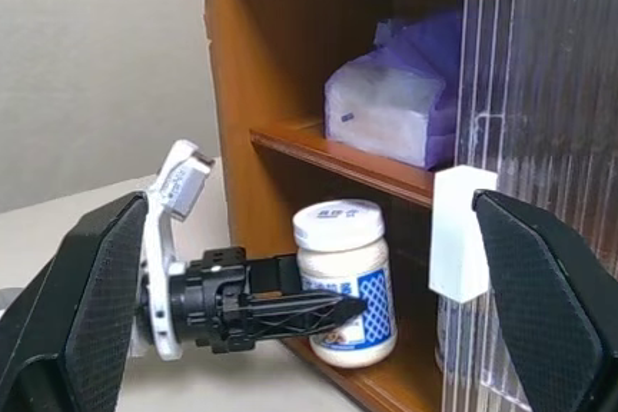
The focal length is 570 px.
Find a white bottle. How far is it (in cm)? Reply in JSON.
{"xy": [341, 243], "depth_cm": 31.4}
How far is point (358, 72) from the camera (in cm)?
32.4
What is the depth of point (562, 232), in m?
0.087
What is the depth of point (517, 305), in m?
0.090
